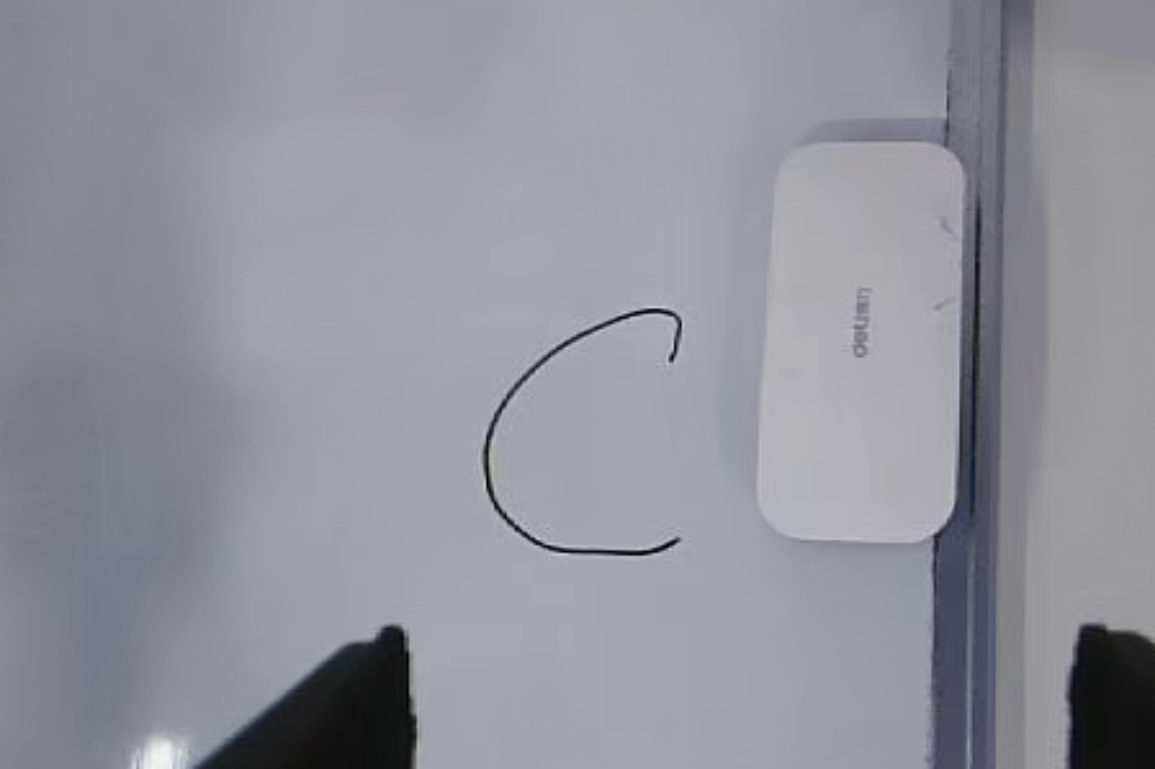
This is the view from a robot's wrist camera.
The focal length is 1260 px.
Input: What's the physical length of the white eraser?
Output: 0.129 metres
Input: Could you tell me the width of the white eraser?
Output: 0.059 metres
